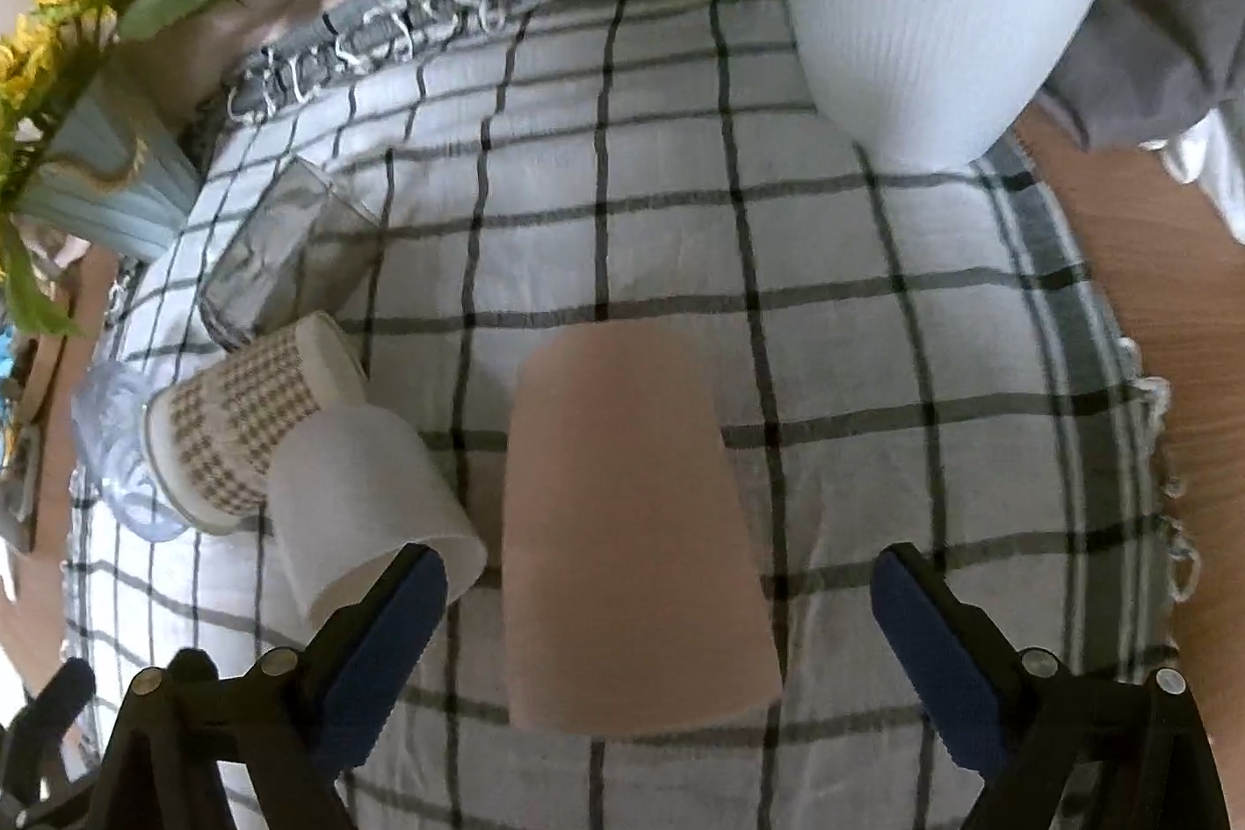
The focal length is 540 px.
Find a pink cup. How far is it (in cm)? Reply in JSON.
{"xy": [631, 539], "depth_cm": 12.1}
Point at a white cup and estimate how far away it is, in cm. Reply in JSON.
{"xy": [367, 504], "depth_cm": 13.8}
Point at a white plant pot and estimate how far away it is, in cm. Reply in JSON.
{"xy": [930, 3], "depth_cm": 12.7}
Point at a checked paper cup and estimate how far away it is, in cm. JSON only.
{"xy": [244, 425], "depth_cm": 16.1}
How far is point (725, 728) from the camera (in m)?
0.157
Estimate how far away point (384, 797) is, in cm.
16.0
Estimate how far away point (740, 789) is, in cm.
14.9
